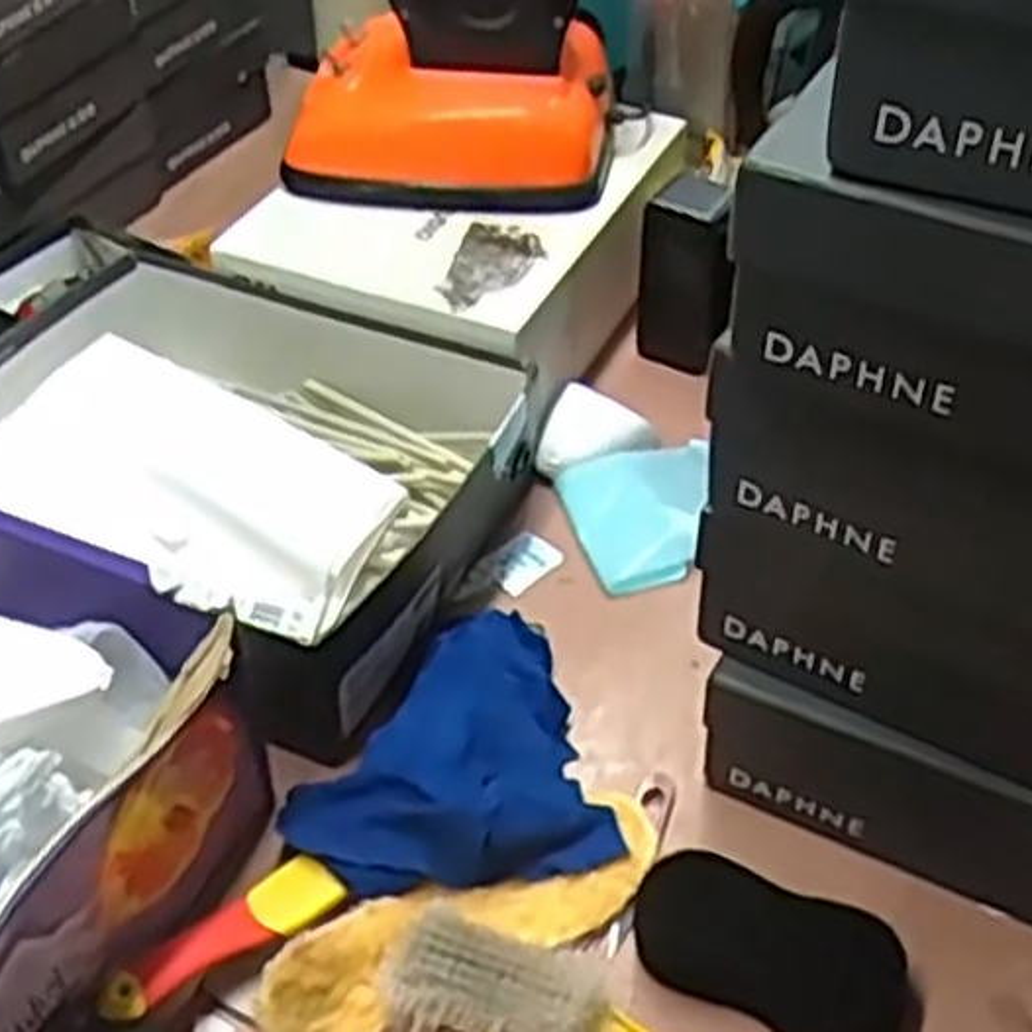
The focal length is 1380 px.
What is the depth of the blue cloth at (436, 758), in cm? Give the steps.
Edge pixels: (276, 828), (569, 717)
Physical size ≈ 16.5 cm
Apparent size = √((569 - 276)² + (828 - 717)²) = 313 px
Depth = focal length · physical size / apparent size = 1380 · 16.5 / 313 = 72.7 cm
